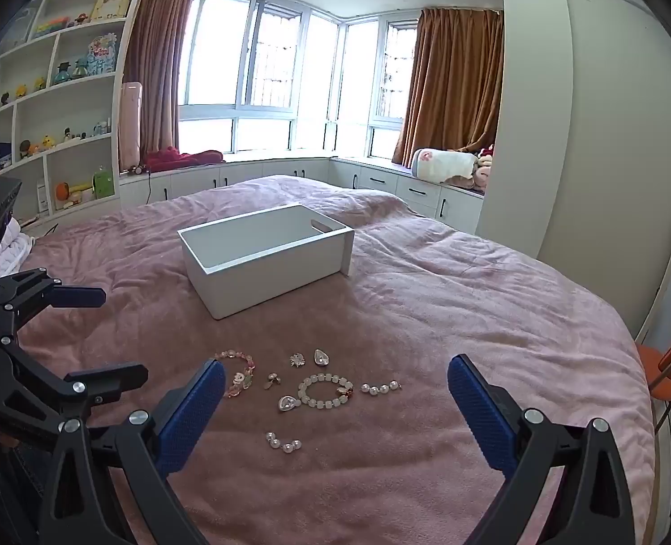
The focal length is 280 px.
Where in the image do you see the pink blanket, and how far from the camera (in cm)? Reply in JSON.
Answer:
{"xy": [472, 322], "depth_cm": 46.9}

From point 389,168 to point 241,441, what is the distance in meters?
2.114

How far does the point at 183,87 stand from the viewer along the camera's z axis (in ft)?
5.337

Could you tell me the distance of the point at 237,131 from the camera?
86.31 inches

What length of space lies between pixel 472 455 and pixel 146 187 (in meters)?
1.819

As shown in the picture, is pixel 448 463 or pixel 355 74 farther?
pixel 355 74

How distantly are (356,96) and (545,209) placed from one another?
96.13 inches

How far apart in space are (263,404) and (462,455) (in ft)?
0.834

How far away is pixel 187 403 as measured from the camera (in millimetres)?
76

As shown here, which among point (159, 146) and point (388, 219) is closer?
point (388, 219)

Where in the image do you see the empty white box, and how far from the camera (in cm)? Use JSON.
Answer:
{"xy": [266, 257], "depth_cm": 41.4}

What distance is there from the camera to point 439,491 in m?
0.210

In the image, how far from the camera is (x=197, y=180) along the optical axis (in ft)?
5.101

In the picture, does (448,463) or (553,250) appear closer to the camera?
(448,463)

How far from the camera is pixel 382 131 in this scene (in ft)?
8.471

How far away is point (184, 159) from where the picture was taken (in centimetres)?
148.6

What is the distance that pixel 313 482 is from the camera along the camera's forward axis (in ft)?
0.752

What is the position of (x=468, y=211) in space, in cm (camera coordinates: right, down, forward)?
(88.0, -41.0, 164.8)

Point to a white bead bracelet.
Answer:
[324,391]

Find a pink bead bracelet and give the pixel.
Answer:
[242, 376]

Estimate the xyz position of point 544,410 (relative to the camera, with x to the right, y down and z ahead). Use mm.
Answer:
(307, 200, 278)
